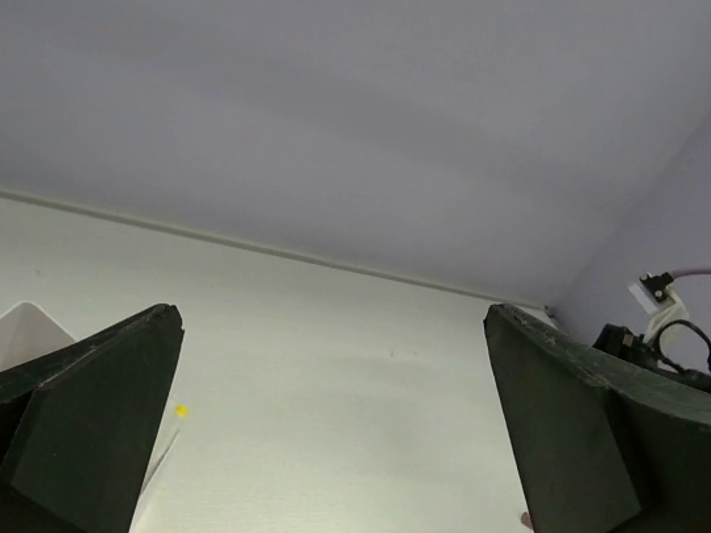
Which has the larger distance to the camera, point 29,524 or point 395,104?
point 395,104

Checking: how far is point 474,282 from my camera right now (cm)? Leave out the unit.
103.5

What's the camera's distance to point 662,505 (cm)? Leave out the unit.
6.8

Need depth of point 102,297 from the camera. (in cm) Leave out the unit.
58.4

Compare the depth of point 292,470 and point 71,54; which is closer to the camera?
point 292,470

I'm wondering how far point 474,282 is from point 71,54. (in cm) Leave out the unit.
77.5

